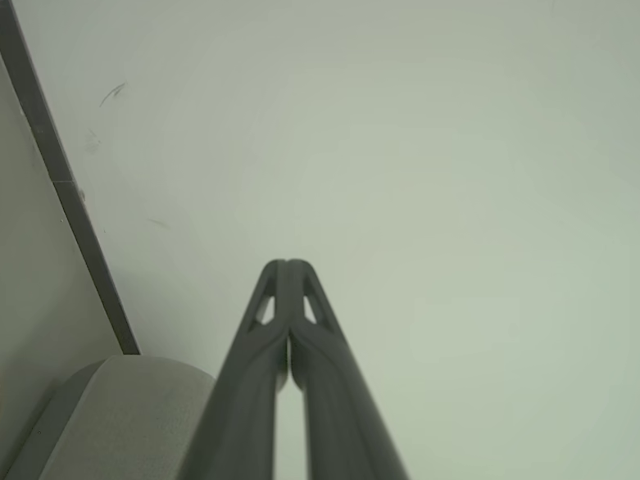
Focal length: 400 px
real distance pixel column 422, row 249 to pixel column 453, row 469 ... 33.6 in
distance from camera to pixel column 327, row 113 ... 27.2 in
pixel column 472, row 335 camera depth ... 38.6 in
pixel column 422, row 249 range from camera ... 33.3 in
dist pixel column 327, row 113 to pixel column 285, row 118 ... 2.9 in
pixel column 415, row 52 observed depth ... 25.1 in
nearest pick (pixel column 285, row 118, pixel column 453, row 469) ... pixel column 285, row 118
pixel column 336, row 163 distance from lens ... 29.3 in
